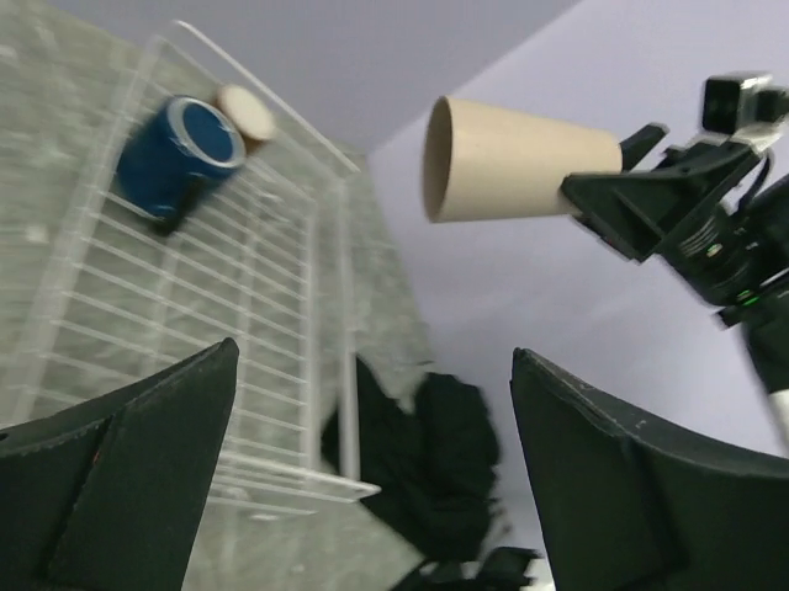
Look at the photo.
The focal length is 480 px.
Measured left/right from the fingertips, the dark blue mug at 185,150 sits 170 mm left.
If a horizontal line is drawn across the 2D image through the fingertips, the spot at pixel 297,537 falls below it.
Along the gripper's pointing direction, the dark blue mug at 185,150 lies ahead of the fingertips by 264 mm.
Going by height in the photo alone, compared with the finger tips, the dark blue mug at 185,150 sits higher.
